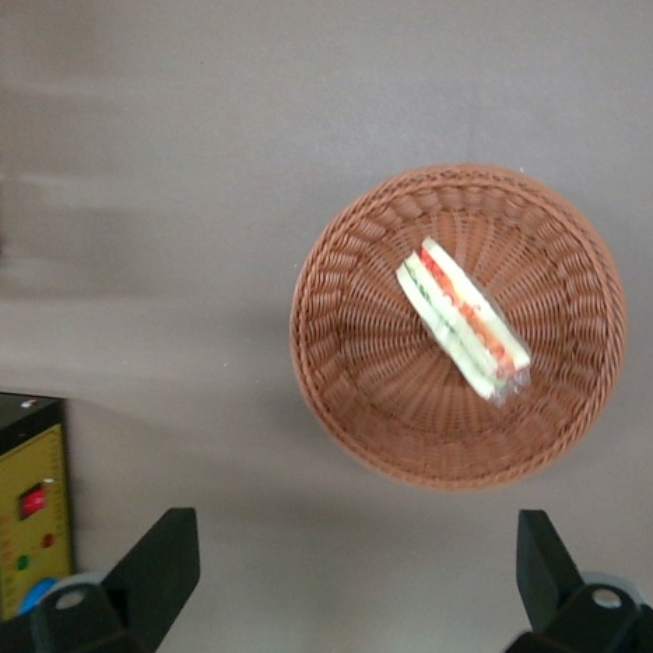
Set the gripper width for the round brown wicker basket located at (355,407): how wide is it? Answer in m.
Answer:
around 0.290m
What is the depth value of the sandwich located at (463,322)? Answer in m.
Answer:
around 0.430m
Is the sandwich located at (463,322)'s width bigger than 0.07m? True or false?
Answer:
false
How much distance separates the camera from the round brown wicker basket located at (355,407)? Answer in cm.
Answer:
around 52.7cm
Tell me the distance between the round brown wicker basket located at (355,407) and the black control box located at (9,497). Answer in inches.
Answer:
around 12.7in
